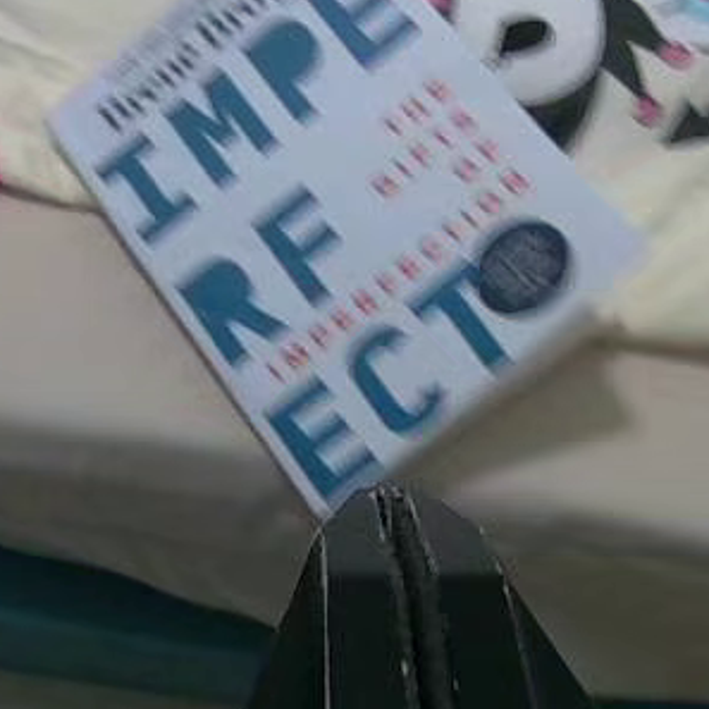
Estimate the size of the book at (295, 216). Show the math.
Physical span ~ 14.5 cm
Edge pixels: (175, 313), (484, 65)
Apparent span = sqrt((484 - 175)**2 + (313 - 65)**2) = 396 px
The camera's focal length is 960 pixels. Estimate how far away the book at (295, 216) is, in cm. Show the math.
Distance = focal length * physical span / apparent span = 960 * 14.5 / 396 = 35.2 cm
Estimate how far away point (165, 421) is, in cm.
36.4
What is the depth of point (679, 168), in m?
0.37
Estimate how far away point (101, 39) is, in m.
0.40
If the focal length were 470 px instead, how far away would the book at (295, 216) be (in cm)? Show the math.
Distance = focal length * physical span / apparent span = 470 * 14.5 / 396 = 17.2 cm
